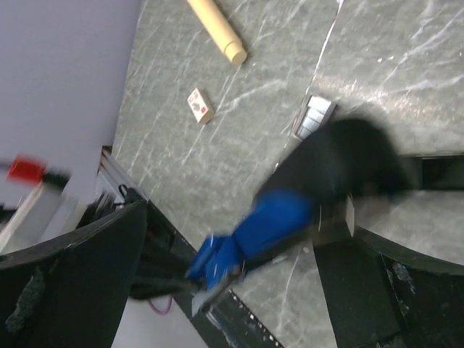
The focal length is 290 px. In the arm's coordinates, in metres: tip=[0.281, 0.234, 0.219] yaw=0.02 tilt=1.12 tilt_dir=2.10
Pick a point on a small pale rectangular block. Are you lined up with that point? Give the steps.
Small pale rectangular block: at (199, 101)
Where the gripper would land if it went straight down: (375, 194)
Error right in the picture ≈ -0.266 m
Error up in the picture ≈ 0.145 m
Picture right, in the arm's axes = (cos(yaw), sin(yaw)) = (cos(0.02), sin(0.02)) = (1.000, 0.020)
Picture up, in the arm's axes = (-sin(yaw), cos(yaw)) = (-0.020, 1.000)
Move = error right × picture right + error up × picture up = -0.266 × (1.000, 0.020) + 0.145 × (-0.020, 1.000) = (-0.269, 0.140) m
Target = tip + move = (0.281, 0.234) + (-0.269, 0.140) = (0.012, 0.374) m
Length of the move = √((-0.269)² + 0.140²) = 0.303 m
Lined up (within 0.02 m)? 0.303 ≥ 0.02, so no
